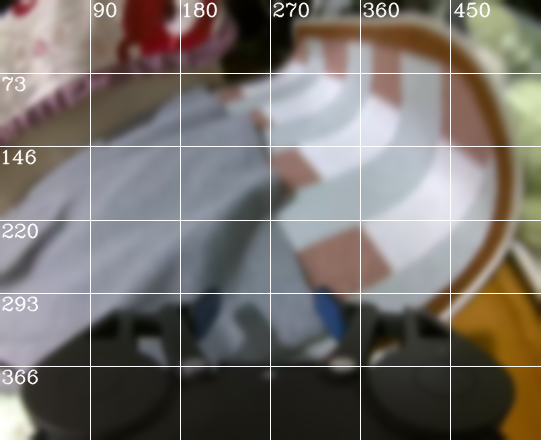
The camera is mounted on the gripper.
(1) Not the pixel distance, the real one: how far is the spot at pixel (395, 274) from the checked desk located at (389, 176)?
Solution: Approximately 10.3 cm
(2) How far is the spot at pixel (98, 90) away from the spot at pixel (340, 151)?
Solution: Approximately 46.4 cm
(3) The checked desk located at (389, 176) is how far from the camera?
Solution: Approximately 22.0 cm
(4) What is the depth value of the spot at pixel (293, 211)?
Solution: Approximately 23.1 cm
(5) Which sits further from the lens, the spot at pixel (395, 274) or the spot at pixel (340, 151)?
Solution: The spot at pixel (340, 151)
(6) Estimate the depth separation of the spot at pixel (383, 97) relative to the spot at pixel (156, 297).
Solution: Approximately 3.9 cm
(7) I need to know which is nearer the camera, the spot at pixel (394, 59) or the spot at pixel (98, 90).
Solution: The spot at pixel (394, 59)
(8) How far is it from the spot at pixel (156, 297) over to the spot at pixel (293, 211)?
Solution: Approximately 14.5 cm
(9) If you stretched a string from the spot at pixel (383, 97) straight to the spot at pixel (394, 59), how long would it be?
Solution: Approximately 5.5 cm
